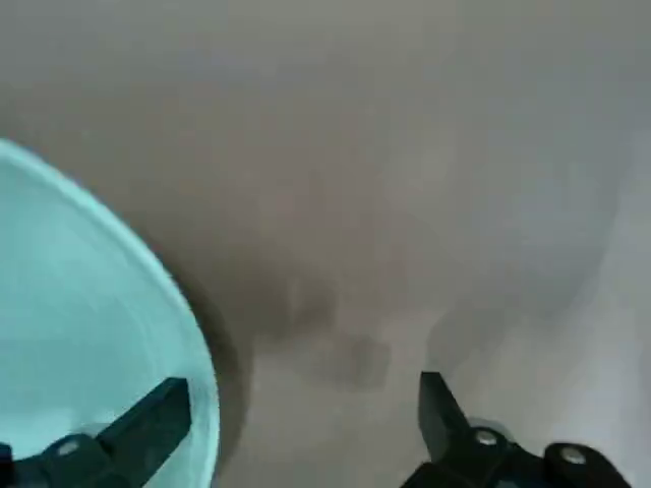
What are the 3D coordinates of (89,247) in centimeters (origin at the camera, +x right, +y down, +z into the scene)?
(-7.7, -0.1, 12.7)

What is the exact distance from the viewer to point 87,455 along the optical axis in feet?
0.29

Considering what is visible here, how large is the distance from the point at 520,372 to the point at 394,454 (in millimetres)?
68

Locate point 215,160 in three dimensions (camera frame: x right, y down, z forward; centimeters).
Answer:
(-3.8, -3.0, 13.2)

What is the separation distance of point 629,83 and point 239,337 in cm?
17.7

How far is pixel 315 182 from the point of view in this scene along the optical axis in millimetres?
140

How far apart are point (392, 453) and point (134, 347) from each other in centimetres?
11.9

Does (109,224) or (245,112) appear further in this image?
(245,112)

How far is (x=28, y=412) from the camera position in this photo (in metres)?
0.14

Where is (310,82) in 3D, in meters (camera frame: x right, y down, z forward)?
(-0.005, -0.055, 0.129)

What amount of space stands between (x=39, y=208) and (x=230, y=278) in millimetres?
62

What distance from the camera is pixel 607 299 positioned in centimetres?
17.3

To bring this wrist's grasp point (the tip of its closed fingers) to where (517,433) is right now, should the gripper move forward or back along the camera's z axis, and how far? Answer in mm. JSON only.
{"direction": "forward", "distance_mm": 29}

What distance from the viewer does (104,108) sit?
0.12 metres

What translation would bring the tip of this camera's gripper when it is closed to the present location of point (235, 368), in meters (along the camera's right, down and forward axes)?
(-0.028, -0.004, -0.002)

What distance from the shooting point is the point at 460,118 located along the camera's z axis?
14.2cm

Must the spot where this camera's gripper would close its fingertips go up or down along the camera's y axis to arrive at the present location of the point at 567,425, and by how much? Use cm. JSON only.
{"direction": "down", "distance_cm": 3.5}

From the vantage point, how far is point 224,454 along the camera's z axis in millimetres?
162

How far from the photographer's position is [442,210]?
15.1cm

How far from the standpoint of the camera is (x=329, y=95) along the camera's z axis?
131 millimetres

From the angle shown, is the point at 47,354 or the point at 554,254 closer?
the point at 47,354

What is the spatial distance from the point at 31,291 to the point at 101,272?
2.4cm

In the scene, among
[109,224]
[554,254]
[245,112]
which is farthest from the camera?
[554,254]

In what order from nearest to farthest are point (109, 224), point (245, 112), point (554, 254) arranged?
point (109, 224) < point (245, 112) < point (554, 254)

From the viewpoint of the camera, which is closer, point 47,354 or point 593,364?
point 47,354

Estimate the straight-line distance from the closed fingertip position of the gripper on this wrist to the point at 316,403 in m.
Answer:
0.02

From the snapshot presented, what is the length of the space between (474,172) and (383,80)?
0.05m
